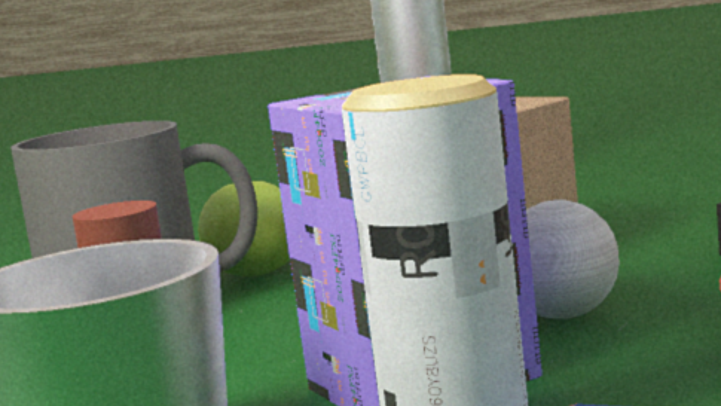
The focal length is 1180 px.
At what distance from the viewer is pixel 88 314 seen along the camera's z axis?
0.895 feet

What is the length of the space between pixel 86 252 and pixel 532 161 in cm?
33.7

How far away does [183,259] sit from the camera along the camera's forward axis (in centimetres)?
32.4

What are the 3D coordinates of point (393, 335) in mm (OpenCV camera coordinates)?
(11, 45, 401)

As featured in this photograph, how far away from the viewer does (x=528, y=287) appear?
0.481 metres

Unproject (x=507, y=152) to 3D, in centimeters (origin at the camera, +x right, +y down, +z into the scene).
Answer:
(5.9, -2.0, 46.8)

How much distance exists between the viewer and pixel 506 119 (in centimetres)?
46.6

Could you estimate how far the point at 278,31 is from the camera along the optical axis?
113.19 inches

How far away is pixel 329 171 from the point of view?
449mm

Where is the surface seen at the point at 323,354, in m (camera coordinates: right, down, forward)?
(-0.015, 0.063, 0.489)

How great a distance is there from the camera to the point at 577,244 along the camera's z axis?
53.4 cm

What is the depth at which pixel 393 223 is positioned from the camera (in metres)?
0.389

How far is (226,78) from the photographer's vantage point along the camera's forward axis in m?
2.201
